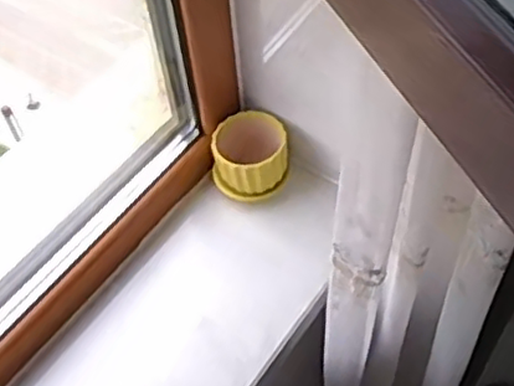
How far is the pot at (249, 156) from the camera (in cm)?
85.1
